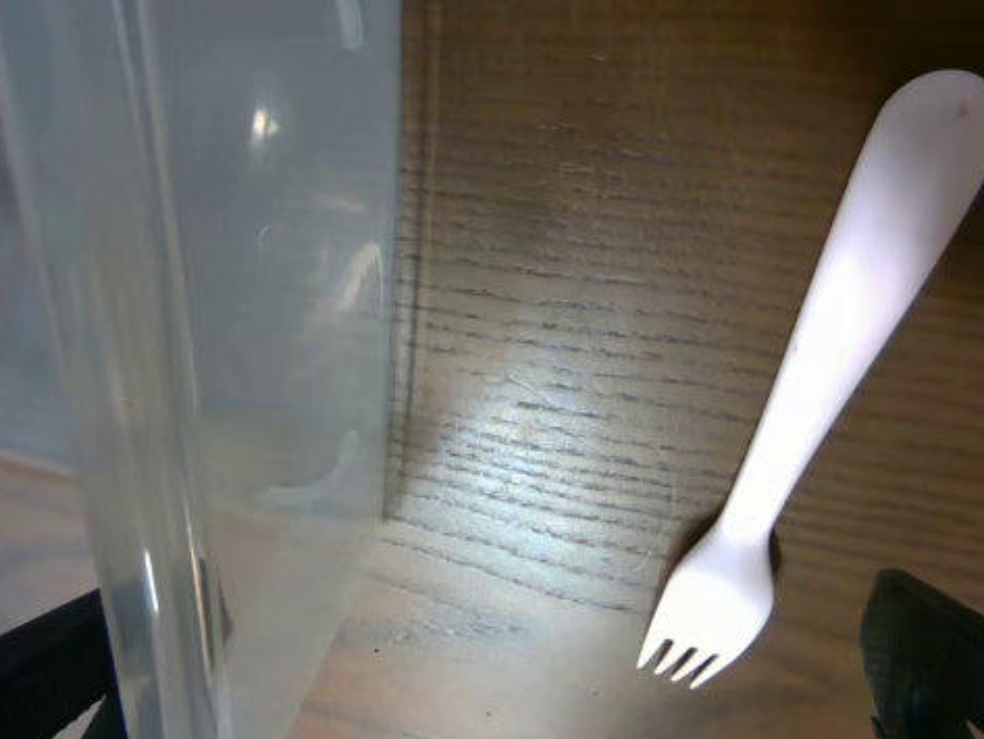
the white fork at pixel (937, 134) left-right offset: Right 2.8 in.
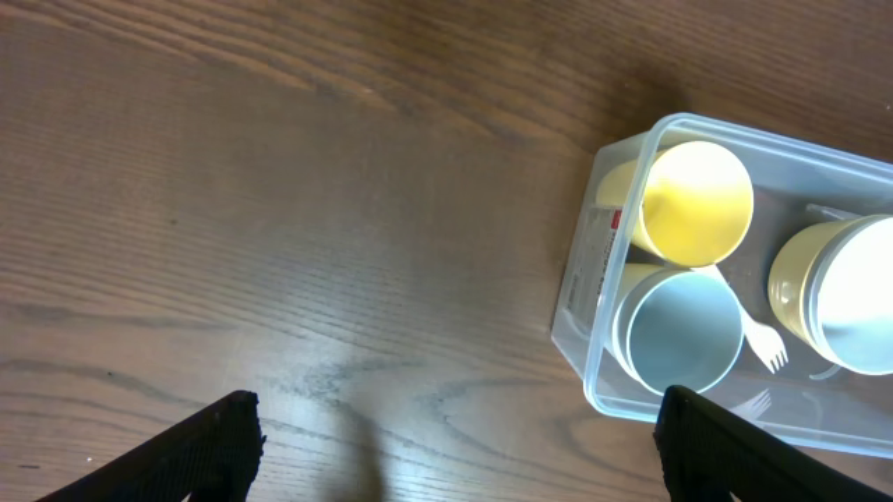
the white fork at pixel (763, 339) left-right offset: Right 10.9 in.
